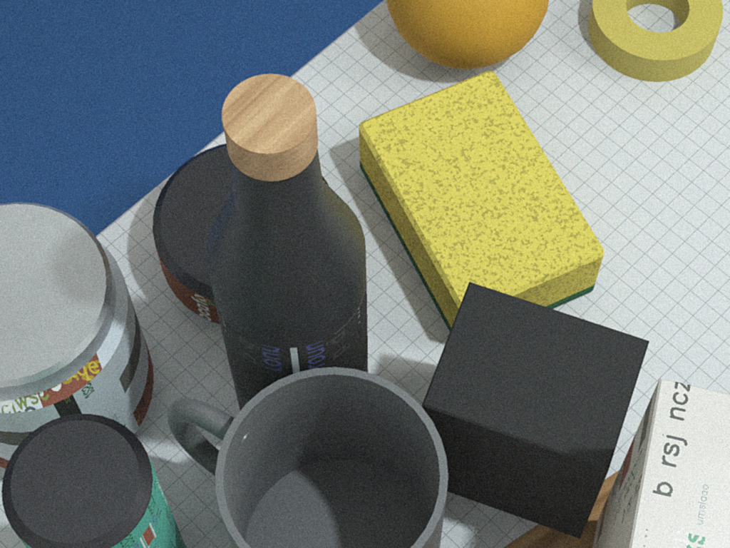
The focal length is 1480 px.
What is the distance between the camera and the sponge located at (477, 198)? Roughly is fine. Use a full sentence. The sponge located at (477, 198) lies at roughly 68 cm from the camera.
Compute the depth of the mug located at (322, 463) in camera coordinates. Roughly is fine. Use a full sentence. In camera coordinates, the mug located at (322, 463) has a depth of 65 cm.
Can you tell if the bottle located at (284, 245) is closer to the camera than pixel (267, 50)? yes
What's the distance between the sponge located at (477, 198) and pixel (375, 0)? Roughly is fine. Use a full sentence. A string stretched from the sponge located at (477, 198) to pixel (375, 0) would measure 104 cm.
